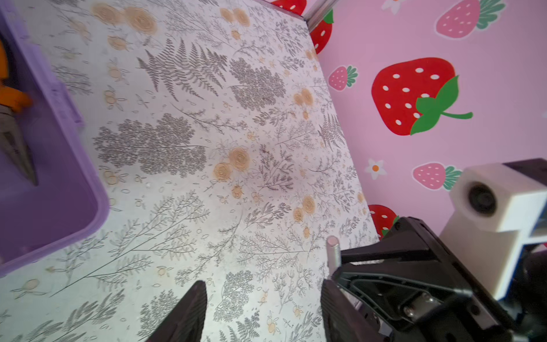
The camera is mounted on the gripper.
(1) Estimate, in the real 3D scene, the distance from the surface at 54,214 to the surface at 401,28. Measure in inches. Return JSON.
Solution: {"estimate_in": 28.5}
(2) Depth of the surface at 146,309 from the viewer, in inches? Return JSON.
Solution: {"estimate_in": 8.3}
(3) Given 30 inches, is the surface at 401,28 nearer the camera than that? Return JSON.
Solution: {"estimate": true}
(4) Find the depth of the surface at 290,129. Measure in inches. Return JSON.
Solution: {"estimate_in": 17.6}
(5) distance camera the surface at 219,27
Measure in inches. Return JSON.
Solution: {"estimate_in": 15.1}
